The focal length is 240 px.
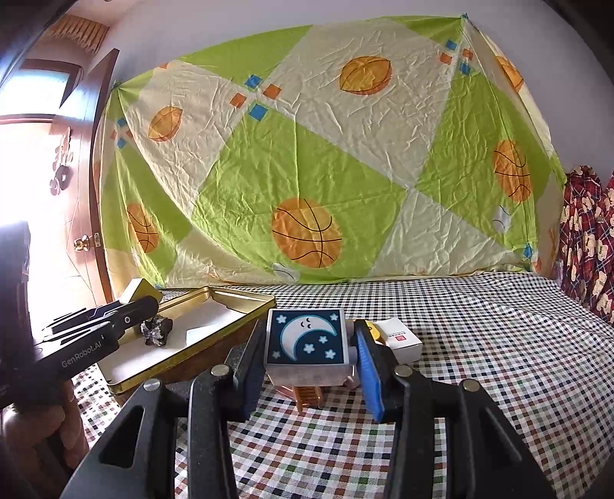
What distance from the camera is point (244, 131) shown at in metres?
0.486

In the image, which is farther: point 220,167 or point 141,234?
point 141,234

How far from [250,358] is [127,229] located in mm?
791

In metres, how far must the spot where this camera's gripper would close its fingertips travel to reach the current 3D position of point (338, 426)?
0.116

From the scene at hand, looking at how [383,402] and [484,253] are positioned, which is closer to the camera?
[383,402]

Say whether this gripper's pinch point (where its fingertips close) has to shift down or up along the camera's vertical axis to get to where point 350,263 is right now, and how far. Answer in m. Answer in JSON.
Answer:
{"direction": "up", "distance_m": 0.038}

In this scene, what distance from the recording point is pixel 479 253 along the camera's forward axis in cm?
45.6

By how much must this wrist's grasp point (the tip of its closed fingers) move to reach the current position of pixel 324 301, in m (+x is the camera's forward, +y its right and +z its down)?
(0.338, 0.028, 0.038)

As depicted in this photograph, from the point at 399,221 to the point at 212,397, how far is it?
1.627 feet

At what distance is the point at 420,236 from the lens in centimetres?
48.1

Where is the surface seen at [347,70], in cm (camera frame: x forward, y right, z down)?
(41.8, 8.9, -46.2)

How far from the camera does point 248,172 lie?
1.662ft

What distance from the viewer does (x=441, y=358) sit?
238 millimetres

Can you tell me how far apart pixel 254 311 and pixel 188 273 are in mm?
404

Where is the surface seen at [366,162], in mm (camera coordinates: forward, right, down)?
(465, 122, -220)

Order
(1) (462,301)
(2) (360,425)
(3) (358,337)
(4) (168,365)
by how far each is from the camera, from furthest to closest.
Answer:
(1) (462,301)
(4) (168,365)
(2) (360,425)
(3) (358,337)

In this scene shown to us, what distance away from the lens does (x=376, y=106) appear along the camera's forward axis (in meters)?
0.431

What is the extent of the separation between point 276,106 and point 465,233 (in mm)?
531

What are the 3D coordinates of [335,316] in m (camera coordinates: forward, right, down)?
(0.113, 0.013, 0.025)

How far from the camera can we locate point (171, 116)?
49.7 cm

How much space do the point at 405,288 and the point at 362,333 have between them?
1.371ft

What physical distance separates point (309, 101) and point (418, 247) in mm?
419

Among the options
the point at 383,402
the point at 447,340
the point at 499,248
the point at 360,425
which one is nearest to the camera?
the point at 383,402

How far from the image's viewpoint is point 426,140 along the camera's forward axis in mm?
429

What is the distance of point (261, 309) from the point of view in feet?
1.108

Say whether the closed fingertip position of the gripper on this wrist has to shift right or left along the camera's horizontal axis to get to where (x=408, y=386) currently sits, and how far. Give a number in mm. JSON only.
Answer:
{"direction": "right", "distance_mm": 32}

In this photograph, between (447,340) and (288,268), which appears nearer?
(447,340)
